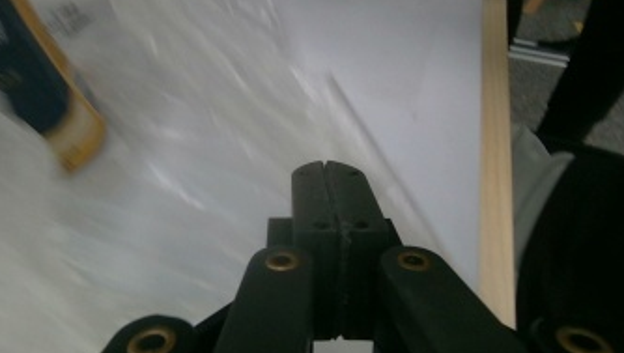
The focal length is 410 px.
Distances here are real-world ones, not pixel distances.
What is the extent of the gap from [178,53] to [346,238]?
189mm

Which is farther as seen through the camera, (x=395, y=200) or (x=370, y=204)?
(x=395, y=200)

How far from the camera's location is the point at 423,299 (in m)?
0.062

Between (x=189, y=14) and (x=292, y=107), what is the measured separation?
0.092m

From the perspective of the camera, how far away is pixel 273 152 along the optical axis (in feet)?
0.669

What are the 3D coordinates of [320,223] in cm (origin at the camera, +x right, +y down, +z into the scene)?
(0.2, 1.0, 8.4)

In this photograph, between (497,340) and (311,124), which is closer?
(497,340)

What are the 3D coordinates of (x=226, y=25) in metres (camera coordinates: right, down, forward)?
(-0.051, -0.091, 0.238)

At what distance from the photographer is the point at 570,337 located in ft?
0.196

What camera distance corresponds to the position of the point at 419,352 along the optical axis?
0.188 feet

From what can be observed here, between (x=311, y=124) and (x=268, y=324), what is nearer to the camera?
(x=268, y=324)

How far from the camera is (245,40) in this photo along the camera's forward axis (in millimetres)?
234

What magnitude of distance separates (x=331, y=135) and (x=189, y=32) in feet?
0.351

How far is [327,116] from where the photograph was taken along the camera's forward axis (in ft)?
0.702

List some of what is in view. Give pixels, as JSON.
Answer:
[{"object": "bottle", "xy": [30, 66]}]

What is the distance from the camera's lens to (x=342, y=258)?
0.264 feet

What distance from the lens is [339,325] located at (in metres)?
0.082

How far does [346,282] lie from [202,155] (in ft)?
0.452
